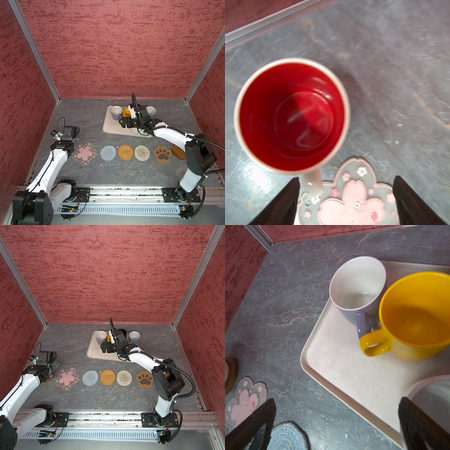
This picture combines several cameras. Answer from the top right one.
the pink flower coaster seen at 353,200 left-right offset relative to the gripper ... 11 millimetres right
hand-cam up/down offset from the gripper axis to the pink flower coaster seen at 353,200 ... 107 millimetres down
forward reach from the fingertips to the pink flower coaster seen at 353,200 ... 51 millimetres
